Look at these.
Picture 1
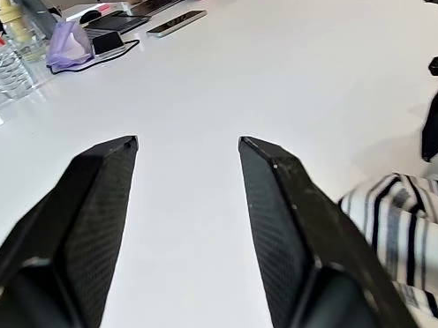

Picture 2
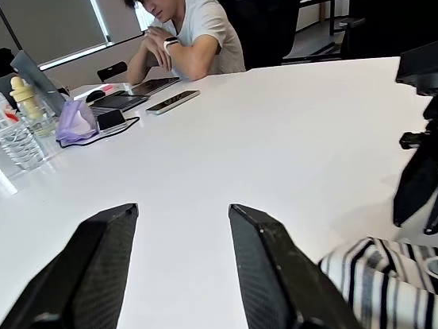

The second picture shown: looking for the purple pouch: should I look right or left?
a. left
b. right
a
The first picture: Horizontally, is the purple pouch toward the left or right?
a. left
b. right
a
